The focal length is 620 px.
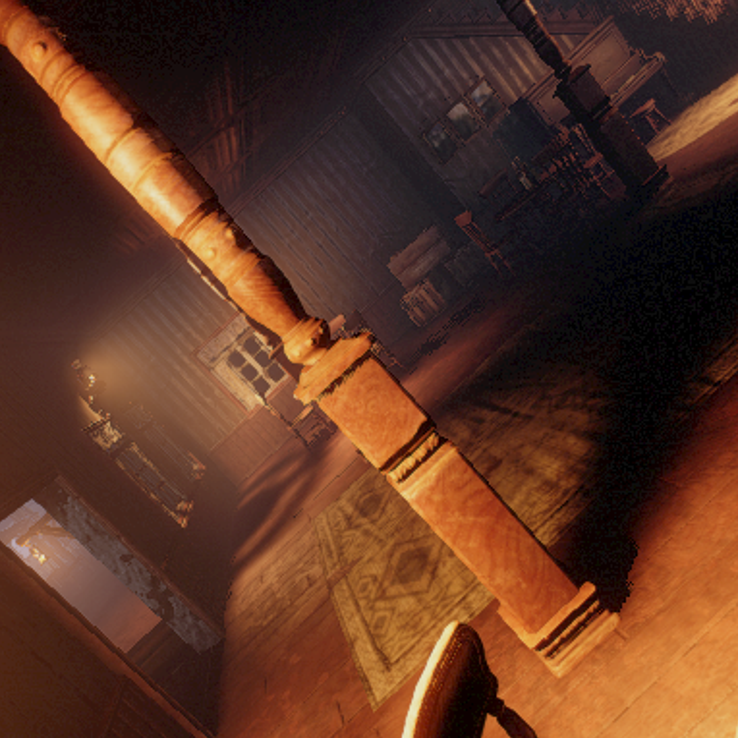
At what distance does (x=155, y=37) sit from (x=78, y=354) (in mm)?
6404

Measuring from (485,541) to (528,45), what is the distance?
10777 mm

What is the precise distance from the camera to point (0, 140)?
397 centimetres

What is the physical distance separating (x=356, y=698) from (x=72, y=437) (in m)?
4.69

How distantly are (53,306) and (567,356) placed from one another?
20.9 feet

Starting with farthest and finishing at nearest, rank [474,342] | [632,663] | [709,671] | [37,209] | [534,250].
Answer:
[534,250]
[474,342]
[37,209]
[632,663]
[709,671]

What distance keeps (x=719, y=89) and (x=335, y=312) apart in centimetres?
688

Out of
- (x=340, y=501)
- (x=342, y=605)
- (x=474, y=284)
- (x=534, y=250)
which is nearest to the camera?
(x=342, y=605)

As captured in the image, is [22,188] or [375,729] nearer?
[375,729]

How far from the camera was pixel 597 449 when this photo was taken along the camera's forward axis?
383 cm

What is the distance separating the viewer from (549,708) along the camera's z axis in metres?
2.54

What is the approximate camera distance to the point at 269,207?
11667 millimetres

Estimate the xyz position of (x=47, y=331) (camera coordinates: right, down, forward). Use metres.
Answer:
(-4.65, -0.52, 8.68)

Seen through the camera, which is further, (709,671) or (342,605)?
(342,605)

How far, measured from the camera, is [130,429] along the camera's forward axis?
881cm

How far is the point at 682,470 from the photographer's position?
10.5ft

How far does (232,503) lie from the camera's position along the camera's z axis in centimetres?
1042

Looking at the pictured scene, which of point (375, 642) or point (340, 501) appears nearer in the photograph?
point (375, 642)

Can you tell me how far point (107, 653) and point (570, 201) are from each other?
7.34m

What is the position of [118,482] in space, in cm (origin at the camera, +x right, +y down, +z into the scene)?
(-287, 130, 682)

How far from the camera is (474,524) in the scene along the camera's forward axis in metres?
2.56

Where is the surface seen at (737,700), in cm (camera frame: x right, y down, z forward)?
(121, 110, 206)

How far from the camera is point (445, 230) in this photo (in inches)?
456
